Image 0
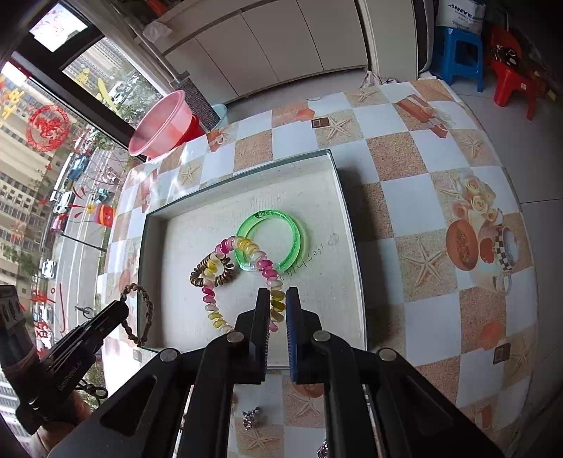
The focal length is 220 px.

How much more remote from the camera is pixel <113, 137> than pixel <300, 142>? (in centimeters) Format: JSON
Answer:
{"answer_cm": 53.5}
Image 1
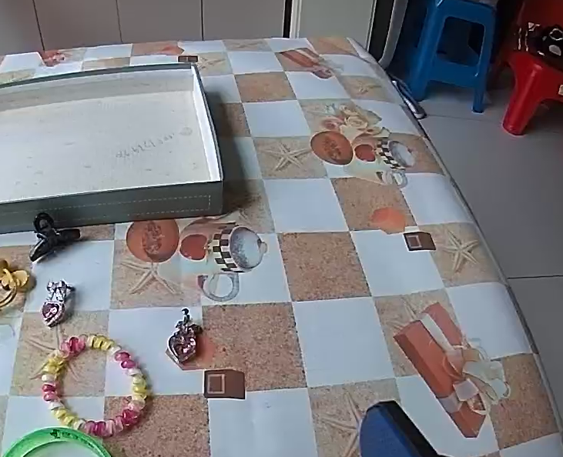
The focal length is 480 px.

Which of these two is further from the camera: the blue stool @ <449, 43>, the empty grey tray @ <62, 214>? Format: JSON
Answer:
{"answer": "blue stool"}
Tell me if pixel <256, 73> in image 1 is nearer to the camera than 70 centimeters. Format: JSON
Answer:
{"answer": true}
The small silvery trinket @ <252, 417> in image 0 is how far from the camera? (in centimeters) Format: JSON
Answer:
{"answer_cm": 18.2}
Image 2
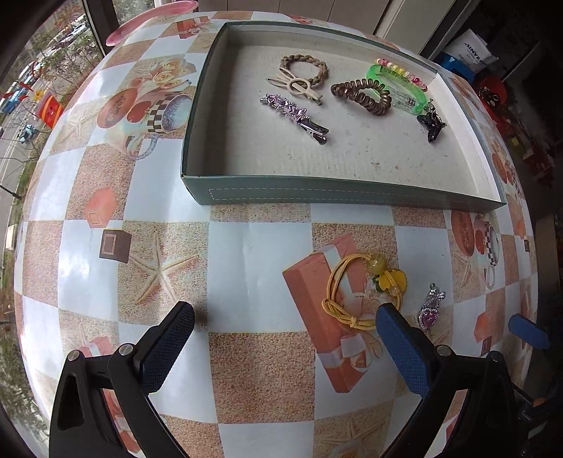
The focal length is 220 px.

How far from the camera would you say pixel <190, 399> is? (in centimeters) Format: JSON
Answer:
{"answer_cm": 10.0}
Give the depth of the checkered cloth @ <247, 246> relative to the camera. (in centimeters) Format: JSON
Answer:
{"answer_cm": 12.7}
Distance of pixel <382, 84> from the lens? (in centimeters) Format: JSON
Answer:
{"answer_cm": 14.9}
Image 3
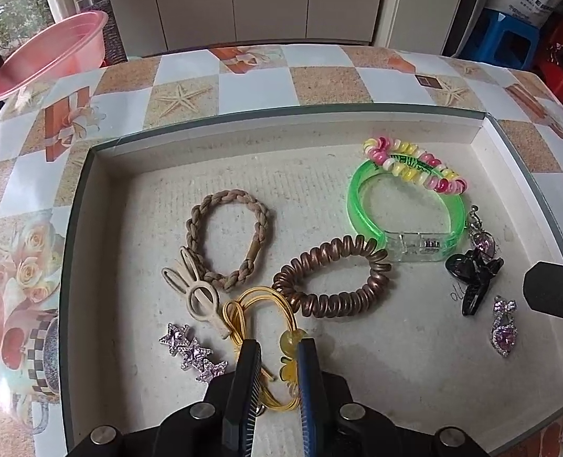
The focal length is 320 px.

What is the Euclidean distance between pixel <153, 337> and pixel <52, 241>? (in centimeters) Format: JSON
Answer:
{"answer_cm": 10.4}
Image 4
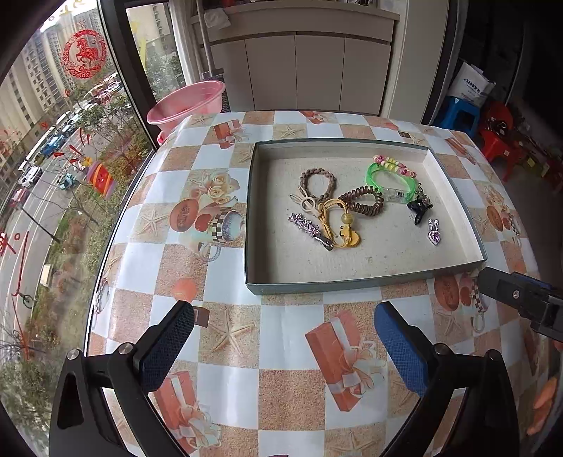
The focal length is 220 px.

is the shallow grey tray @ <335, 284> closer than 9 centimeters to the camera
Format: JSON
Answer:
{"answer": false}
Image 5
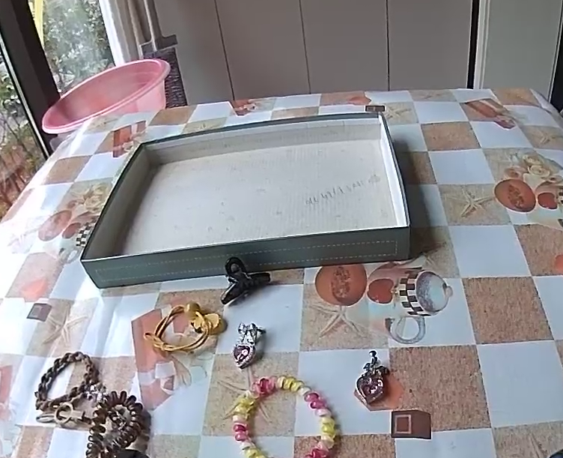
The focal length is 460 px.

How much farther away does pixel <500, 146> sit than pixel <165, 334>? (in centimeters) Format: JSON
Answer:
{"answer_cm": 12.9}
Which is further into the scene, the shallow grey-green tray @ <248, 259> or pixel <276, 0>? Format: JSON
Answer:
{"answer": "pixel <276, 0>"}
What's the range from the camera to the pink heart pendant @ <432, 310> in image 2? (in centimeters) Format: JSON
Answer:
{"answer_cm": 12.6}
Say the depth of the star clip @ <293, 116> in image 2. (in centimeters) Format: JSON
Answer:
{"answer_cm": 14.0}
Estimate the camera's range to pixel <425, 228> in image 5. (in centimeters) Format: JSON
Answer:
{"answer_cm": 40.2}
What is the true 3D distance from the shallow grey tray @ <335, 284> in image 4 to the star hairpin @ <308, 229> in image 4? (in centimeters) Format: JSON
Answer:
{"answer_cm": 7.8}
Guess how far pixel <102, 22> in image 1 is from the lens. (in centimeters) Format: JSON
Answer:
{"answer_cm": 146.4}
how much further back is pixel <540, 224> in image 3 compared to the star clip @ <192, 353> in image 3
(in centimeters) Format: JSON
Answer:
{"answer_cm": 2.5}
